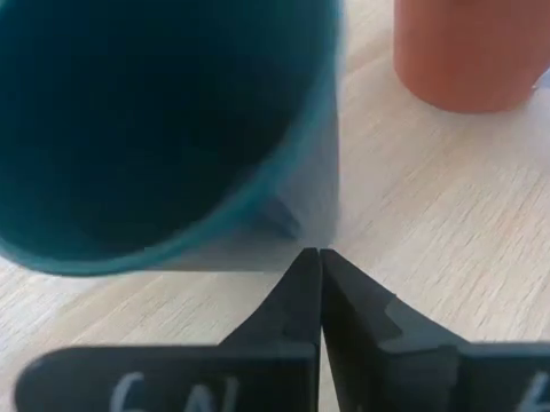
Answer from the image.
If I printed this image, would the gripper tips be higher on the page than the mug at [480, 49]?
No.
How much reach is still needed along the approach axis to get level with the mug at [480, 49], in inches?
It's 2.6in.
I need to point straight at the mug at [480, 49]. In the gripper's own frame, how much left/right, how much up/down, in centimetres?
Move the gripper 6.6cm to the right and 6.2cm up.
